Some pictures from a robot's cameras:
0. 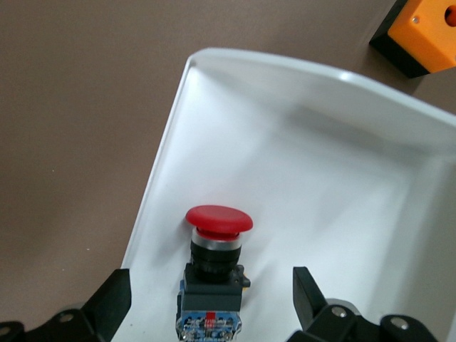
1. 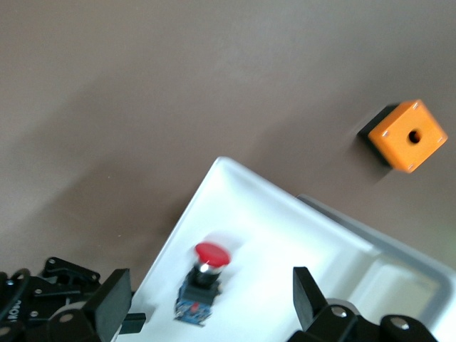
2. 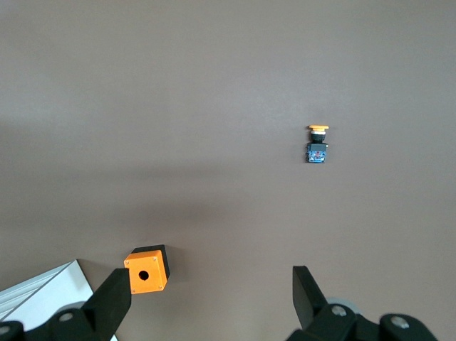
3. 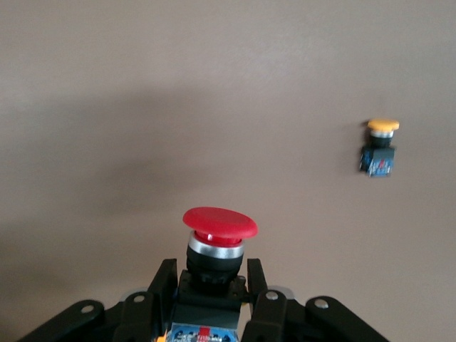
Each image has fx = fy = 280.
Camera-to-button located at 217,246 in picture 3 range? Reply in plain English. Estimated at 131 mm.
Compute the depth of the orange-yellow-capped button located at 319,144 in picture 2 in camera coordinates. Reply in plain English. It's about 559 mm away.
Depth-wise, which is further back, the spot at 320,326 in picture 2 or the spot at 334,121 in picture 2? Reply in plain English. My answer is the spot at 334,121 in picture 2.
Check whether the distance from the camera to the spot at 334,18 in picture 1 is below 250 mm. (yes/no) no
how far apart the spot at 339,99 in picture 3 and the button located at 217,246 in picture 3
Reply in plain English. Roughly 326 mm.
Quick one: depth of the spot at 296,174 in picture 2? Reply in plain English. The camera is 597 mm from the spot at 296,174 in picture 2.
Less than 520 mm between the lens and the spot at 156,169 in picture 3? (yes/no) yes
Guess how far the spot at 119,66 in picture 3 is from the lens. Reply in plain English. 346 mm or so.
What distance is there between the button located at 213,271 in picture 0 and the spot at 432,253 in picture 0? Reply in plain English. Just about 152 mm.
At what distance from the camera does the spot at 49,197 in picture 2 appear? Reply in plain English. That's 618 mm.
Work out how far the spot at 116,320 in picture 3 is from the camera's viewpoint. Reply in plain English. It's roughly 109 mm from the lens.
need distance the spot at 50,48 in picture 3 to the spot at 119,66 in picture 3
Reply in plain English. My estimate is 82 mm.
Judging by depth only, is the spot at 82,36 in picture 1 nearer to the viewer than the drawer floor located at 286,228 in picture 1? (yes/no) no
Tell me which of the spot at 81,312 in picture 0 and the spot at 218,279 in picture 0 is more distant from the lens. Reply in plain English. The spot at 218,279 in picture 0 is farther.
